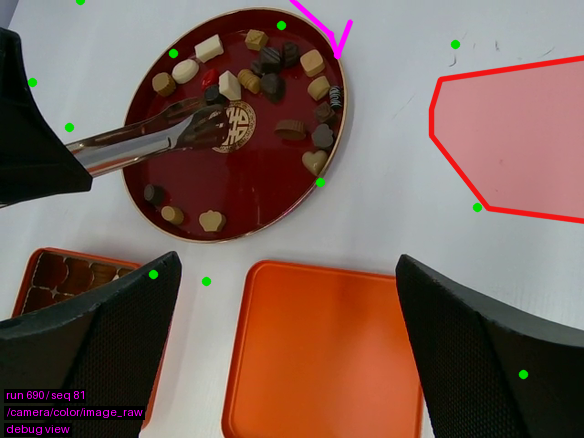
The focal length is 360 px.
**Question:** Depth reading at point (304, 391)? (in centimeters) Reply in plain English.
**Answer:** Point (304, 391) sits about 34.3cm away.

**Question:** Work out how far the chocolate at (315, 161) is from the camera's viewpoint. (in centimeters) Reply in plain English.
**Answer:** 38.0cm from the camera.

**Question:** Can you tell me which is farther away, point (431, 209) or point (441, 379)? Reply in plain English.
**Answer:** My answer is point (431, 209).

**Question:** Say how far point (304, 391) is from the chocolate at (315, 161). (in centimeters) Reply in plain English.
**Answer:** They're about 23.1cm apart.

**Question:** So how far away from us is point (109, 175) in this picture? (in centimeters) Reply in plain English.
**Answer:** Roughly 49.8cm.

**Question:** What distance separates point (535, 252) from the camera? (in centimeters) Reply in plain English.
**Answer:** Its depth is about 30.4cm.

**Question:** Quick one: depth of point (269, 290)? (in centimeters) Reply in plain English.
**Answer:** Estimated at 37.7cm.

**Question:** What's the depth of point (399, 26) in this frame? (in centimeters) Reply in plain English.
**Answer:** The camera is 39.9cm from point (399, 26).

